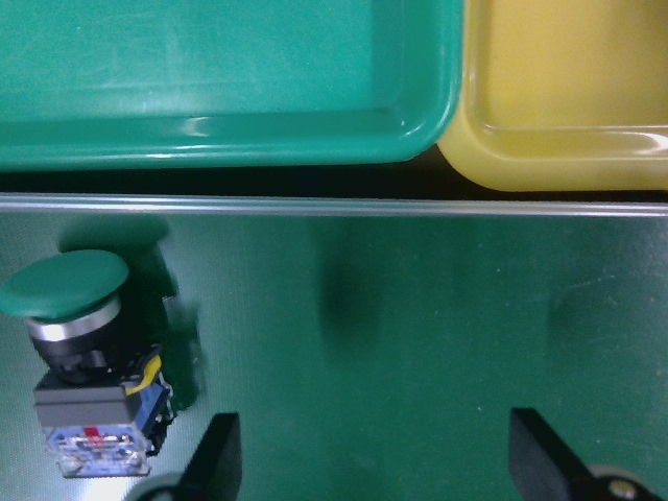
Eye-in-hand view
Order pixel (340, 261) and pixel (174, 478) by distance to the camera: which is closest?
Pixel (340, 261) is nearer.
Quick one: depth of pixel (206, 248) (cm)?
Depth: 17 cm.
Find the depth of pixel (253, 411). (in cm)
I'd say 19 cm.
Give me the range from the camera to pixel (48, 464). (in cm)
I'd say 20 cm.
How long would a straight line from pixel (174, 478) to pixel (48, 464) be (cm)?
About 5 cm apart.
Give me the depth of pixel (284, 105). (in cm)
Close to 22 cm.
